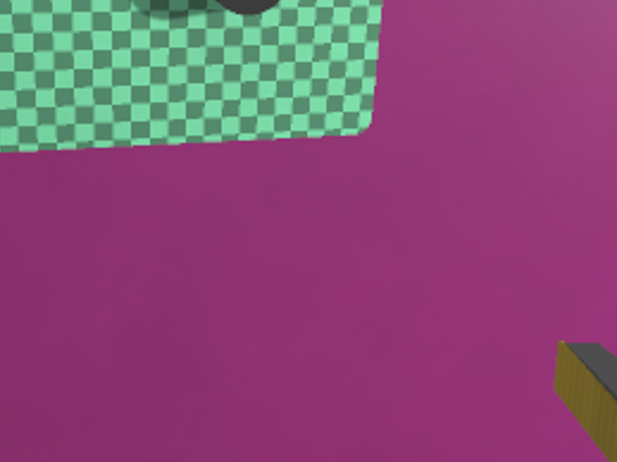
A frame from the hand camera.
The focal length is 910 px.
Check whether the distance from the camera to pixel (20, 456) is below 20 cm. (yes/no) no
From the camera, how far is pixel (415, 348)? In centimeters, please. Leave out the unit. 51.1
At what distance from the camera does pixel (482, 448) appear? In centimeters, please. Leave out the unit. 55.7
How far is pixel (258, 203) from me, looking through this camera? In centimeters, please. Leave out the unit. 44.3
